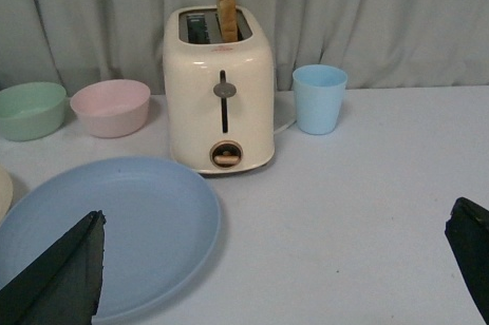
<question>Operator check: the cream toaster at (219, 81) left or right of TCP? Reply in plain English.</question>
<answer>Relative to my fingers, the cream toaster at (219, 81) is on my left.</answer>
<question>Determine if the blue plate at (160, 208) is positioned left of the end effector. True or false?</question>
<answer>true</answer>
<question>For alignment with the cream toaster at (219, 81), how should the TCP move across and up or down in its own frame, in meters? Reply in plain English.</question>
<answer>The in-plane displacement from the gripper axis to the cream toaster at (219, 81) amounts to 0.016 m to the left and 0.127 m down.</answer>
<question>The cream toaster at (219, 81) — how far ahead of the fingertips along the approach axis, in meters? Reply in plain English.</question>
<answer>Along the tool axis, the cream toaster at (219, 81) sits beyond the tool tip by 0.345 m.</answer>
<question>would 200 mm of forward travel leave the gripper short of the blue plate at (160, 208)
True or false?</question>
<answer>true</answer>
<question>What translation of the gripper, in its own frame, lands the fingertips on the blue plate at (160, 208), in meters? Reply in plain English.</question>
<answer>Measured from the fingertips in the gripper's frame, the blue plate at (160, 208) lies 0.084 m to the left, 0.260 m down and 0.290 m forward.</answer>
